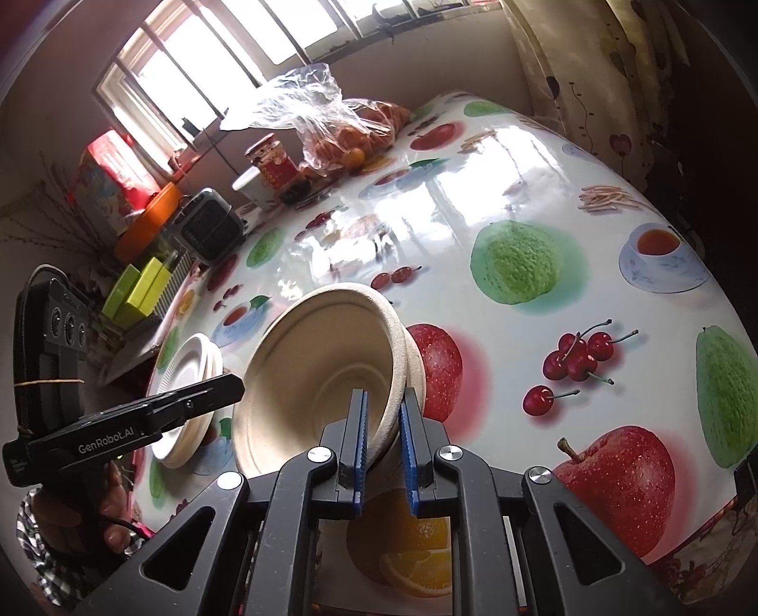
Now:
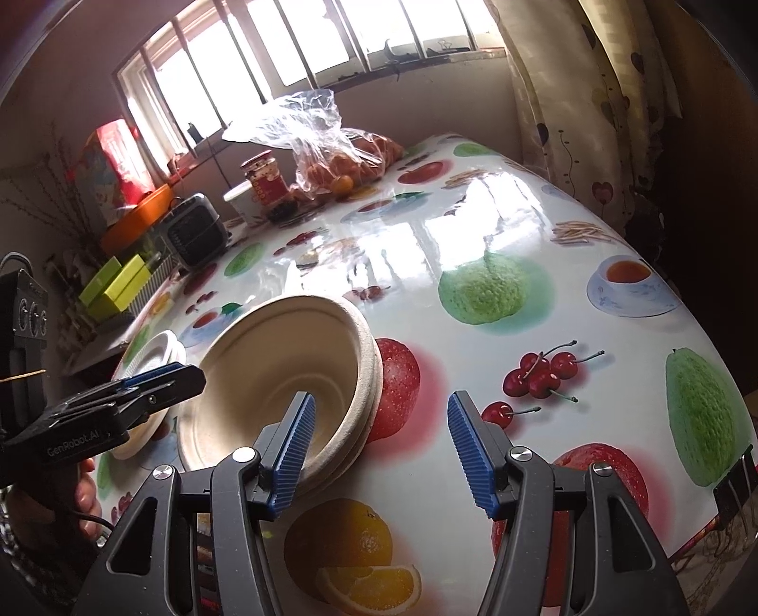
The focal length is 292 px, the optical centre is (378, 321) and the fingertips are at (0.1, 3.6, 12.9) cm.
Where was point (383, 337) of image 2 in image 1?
[421, 323]
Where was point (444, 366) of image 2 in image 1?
[484, 350]
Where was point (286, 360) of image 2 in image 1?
[328, 359]
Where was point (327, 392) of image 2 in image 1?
[374, 384]
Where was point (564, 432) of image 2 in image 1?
[601, 415]
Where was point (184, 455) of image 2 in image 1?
[238, 461]
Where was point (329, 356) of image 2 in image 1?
[371, 345]
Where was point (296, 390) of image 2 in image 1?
[350, 386]
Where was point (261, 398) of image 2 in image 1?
[310, 396]
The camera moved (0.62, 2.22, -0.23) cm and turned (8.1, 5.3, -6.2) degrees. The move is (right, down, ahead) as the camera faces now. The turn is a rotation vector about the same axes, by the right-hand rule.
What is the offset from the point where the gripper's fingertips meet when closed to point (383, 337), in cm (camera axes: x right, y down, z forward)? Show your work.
Match in image 1: (421, 323)
Lens distortion: small
With the camera's turn undone = (421, 323) rotated by (-8.1, -5.3, 6.2) degrees = (391, 368)
Disparity in y = 368 - 337 = 31 px
Pixels from centre = 368 - 321 = 47 px
Depth = (focal length * move down - pixels from centre * move ahead) / disparity = (292 * 2.22 - 47 * (-0.23)) / 31 = (648.24 - (-10.81)) / 31 = 659.05 / 31 = 21.3 cm
Right of the camera = (x - centre x) * depth / focal length = (383 - 378) * 21.3 / 292 = 0.4 cm
Down from the camera = (y - centre y) * depth / focal length = (337 - 321) * 21.3 / 292 = 1.2 cm
From the fingertips = (right, down, depth) - fingertips = (0.4, 1.2, 21.3) - (0.1, 3.6, 12.9) = (0.3, -2.4, 8.4) cm
Would closing now pinch that exact spot? no
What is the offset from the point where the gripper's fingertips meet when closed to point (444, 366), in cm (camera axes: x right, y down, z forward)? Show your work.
Match in image 1: (484, 350)
Lens distortion: small
With the camera's turn undone = (484, 350) rotated by (-8.1, -5.3, 6.2) degrees = (451, 401)
Disparity in y = 401 - 366 = 35 px
Pixels from centre = 401 - 321 = 80 px
Depth = (focal length * move down - pixels from centre * move ahead) / disparity = (292 * 2.22 - 80 * (-0.23)) / 35 = (648.24 - (-18.4)) / 35 = 666.64 / 35 = 19.0 cm
Right of the camera = (x - centre x) * depth / focal length = (444 - 378) * 19.0 / 292 = 4.3 cm
Down from the camera = (y - centre y) * depth / focal length = (366 - 321) * 19.0 / 292 = 2.9 cm
From the fingertips = (right, down, depth) - fingertips = (4.3, 2.9, 19.0) - (0.1, 3.6, 12.9) = (4.2, -0.7, 6.1) cm
Would closing now pinch that exact spot? no
